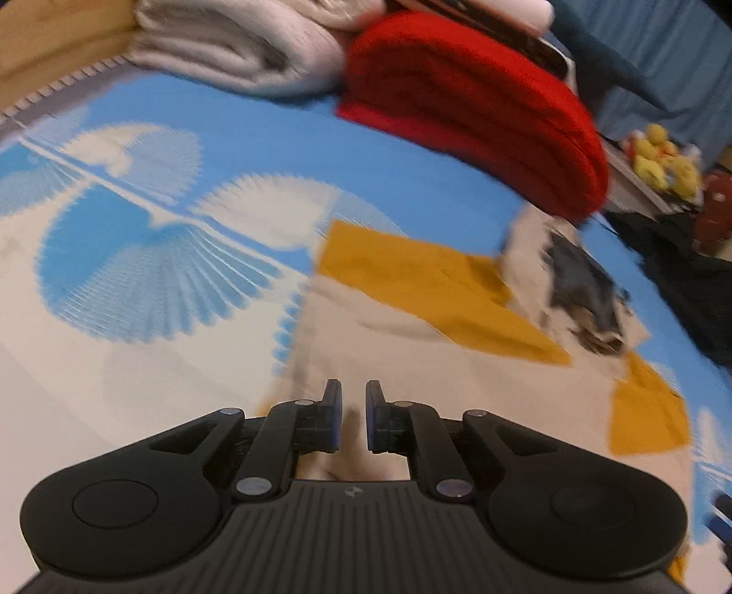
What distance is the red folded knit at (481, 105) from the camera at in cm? 47.3 centimetres.
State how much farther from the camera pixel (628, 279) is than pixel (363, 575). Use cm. 51.6 centimetres.
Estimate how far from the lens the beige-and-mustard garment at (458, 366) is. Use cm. 25.2 centimetres.
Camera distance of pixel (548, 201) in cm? 57.0 centimetres.
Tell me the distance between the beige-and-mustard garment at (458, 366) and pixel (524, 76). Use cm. 48.8 centimetres.
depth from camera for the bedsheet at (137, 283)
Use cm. 24.6 centimetres.
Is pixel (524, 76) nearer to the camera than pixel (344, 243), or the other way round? Pixel (344, 243).
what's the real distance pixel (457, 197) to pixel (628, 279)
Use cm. 44.5 centimetres.
